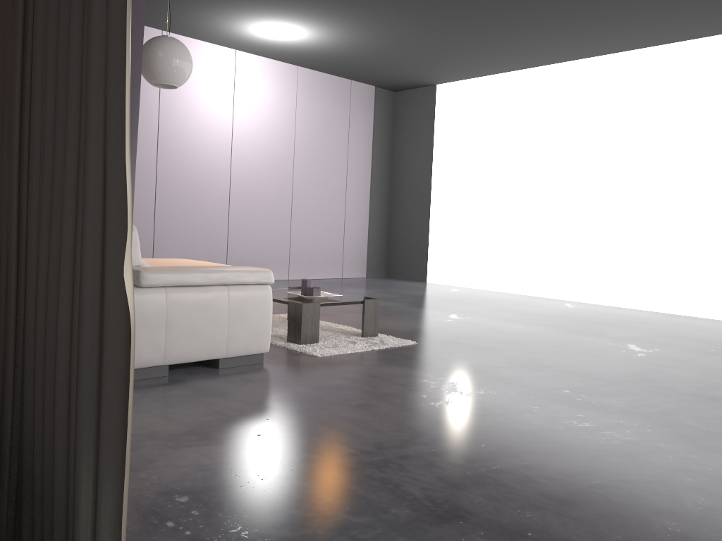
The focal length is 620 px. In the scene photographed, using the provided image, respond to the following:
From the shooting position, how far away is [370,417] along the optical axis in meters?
2.60

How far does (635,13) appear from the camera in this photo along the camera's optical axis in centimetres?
609

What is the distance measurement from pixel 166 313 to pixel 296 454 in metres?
1.24

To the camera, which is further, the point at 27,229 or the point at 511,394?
the point at 511,394

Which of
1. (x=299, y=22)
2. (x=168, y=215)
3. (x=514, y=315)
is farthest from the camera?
(x=168, y=215)

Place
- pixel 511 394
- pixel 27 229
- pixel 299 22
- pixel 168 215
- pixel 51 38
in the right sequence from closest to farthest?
pixel 51 38, pixel 27 229, pixel 511 394, pixel 299 22, pixel 168 215

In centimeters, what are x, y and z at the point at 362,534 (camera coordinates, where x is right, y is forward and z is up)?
(0, 161, -76)

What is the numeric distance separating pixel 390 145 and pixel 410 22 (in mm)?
3508

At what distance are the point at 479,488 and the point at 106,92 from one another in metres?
1.58

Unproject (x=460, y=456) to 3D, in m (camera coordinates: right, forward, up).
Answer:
(0.35, 2.20, -0.76)

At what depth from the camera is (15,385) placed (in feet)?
4.72

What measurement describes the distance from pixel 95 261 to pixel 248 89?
7501 millimetres

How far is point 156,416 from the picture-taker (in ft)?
8.13

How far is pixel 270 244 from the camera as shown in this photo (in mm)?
8551

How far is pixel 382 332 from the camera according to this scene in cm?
475

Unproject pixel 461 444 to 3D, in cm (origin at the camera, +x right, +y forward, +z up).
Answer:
(37, 232, -76)

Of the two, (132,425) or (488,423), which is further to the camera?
(488,423)

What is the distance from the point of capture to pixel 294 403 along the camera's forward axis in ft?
8.99

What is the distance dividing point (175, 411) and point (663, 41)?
663 centimetres

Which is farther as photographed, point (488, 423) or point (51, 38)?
point (488, 423)

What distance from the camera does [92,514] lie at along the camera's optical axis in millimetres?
1059

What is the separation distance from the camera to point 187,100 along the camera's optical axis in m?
7.63

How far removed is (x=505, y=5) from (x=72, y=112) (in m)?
5.64
